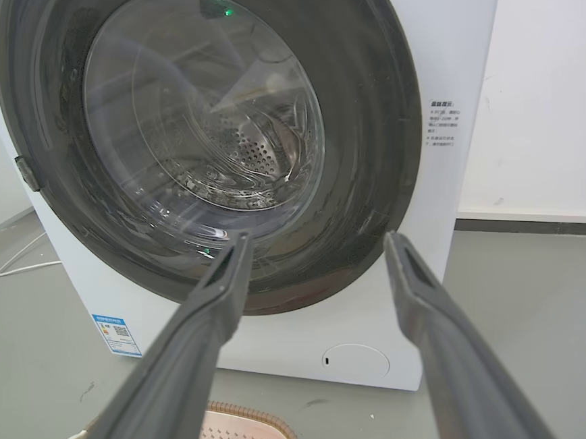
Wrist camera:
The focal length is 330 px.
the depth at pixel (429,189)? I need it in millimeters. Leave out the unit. 371
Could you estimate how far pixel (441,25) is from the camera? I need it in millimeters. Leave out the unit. 295
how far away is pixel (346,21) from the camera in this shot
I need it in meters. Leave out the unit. 0.28
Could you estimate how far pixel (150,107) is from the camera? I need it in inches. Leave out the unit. 18
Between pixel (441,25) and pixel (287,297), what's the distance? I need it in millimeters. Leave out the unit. 353
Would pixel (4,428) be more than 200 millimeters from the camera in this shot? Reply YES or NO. YES.
